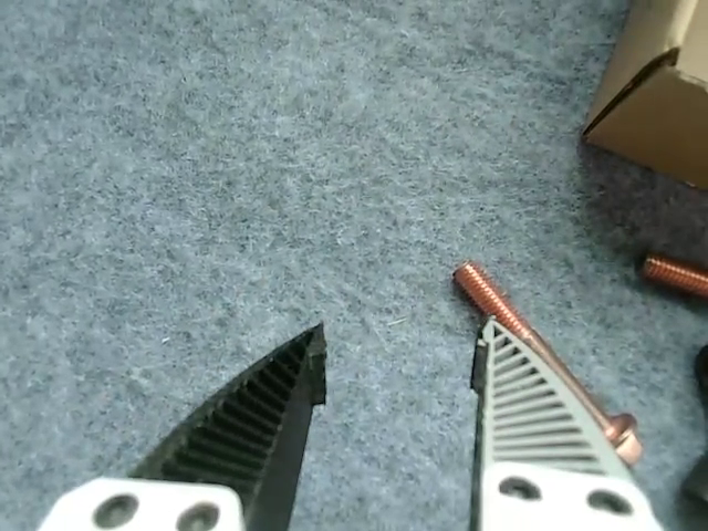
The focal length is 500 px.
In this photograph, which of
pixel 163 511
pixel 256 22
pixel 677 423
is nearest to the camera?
pixel 163 511

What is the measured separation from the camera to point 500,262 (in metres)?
0.167

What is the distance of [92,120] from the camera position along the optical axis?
180 mm

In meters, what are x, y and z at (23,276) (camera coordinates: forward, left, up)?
(0.171, 0.113, -0.004)

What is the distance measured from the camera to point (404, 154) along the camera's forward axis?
17.3cm

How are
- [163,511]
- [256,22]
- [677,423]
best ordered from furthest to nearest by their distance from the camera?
[256,22], [677,423], [163,511]

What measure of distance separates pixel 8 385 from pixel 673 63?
21.7cm

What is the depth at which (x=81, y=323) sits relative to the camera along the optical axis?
0.168m

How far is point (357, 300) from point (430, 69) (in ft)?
0.284

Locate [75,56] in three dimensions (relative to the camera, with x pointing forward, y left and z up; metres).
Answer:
(0.184, 0.102, 0.077)

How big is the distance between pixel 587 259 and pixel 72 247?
174mm

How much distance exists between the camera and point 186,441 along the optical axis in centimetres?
8.8

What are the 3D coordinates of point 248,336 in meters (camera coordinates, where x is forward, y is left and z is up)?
(0.165, 0.035, -0.024)

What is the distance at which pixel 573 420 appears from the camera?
0.302ft

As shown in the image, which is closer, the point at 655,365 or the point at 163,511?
the point at 163,511

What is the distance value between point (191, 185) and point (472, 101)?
0.337 ft

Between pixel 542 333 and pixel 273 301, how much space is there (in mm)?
89

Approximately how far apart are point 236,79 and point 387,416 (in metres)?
0.129

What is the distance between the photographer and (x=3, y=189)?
17.7 cm

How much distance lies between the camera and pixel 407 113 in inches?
6.92

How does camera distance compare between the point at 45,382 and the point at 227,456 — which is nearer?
the point at 227,456

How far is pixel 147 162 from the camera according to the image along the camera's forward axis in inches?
6.95
